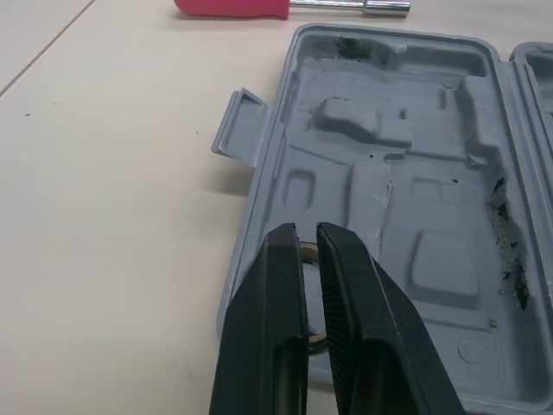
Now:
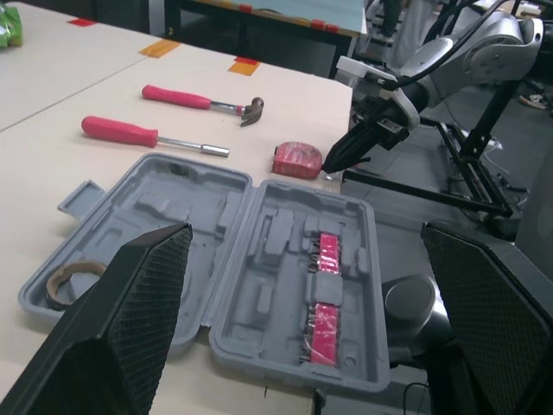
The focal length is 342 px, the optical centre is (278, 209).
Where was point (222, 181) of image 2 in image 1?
[432, 60]
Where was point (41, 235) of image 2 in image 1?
[189, 195]
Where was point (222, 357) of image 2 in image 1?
out of view
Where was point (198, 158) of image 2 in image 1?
[363, 26]
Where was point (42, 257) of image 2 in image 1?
[208, 235]
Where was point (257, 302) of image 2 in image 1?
out of view
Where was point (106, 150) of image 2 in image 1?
[223, 33]
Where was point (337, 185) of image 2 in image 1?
out of view
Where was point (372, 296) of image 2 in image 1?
out of view
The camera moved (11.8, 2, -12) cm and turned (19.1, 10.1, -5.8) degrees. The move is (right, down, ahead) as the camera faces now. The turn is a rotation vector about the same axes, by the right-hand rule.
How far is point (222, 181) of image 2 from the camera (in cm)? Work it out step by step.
In image 1: (432, 60)
Lens distortion: small
With the camera's turn undone = (432, 60) rotated by (-19.1, -10.1, 5.8) degrees = (363, 198)
Parallax in x = 363 - 222 = 141 px
Pixels from centre = 363 - 278 = 85 px
Depth = (focal length × move right - pixels from centre × move ahead) / parallax = (342 × 11.8 - 85 × (-12)) / 141 = (4035.6 - (-1020)) / 141 = 5055.6 / 141 = 35.9 cm
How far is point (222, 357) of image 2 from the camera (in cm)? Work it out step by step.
In image 1: out of view, so can't triangulate
Estimated depth ≈ 20.8 cm
